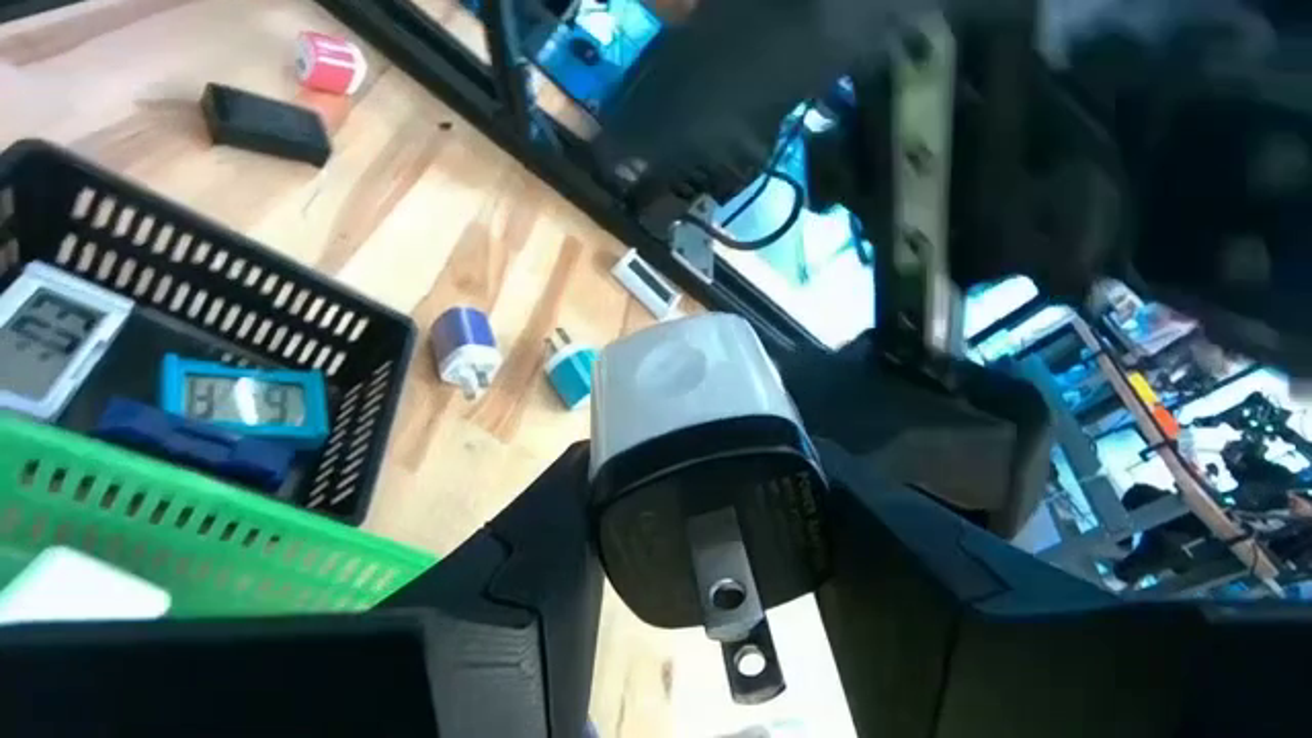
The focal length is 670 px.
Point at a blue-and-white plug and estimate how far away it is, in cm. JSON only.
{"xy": [466, 355], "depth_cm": 36.5}
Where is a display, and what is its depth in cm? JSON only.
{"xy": [257, 400], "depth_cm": 28.4}
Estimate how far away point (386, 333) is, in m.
0.312
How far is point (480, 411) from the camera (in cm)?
38.6
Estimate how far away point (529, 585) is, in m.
0.063
